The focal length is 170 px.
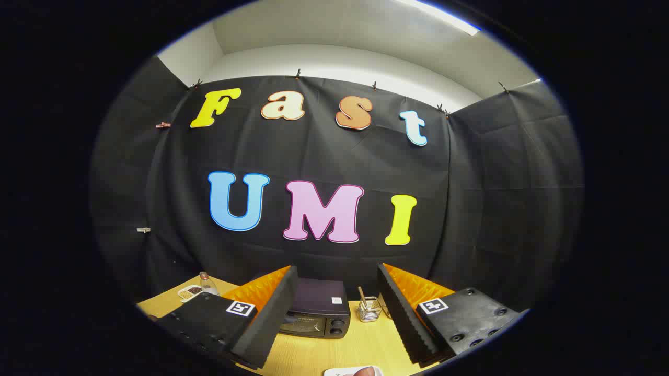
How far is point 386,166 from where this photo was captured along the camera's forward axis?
43.02 inches

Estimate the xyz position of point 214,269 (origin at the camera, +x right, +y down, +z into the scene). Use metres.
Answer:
(-0.768, 0.554, 0.693)

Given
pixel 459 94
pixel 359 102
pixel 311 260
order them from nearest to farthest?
pixel 311 260
pixel 359 102
pixel 459 94

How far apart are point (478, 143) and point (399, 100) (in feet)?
2.809

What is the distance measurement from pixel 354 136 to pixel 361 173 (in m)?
0.302

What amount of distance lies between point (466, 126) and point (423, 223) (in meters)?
1.175

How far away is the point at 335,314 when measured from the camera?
0.368m

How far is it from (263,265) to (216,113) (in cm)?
120.4

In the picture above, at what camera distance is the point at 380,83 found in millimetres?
1303

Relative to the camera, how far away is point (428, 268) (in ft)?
3.553

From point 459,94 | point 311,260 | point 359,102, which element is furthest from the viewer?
point 459,94

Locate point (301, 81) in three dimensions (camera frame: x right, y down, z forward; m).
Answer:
(-0.301, -0.993, 1.032)

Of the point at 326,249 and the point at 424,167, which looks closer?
the point at 326,249

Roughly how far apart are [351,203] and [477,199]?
1.044 metres

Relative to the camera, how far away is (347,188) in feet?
3.198

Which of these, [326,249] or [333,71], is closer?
[326,249]

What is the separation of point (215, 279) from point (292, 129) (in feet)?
3.866

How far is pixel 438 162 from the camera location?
4.107 feet

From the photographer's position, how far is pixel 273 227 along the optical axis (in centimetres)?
83.7

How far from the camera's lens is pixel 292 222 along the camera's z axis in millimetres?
857

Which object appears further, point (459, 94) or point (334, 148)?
point (459, 94)

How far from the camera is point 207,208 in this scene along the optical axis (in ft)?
2.462

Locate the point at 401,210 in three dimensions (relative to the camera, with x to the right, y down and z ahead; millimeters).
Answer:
(419, 148, 1075)
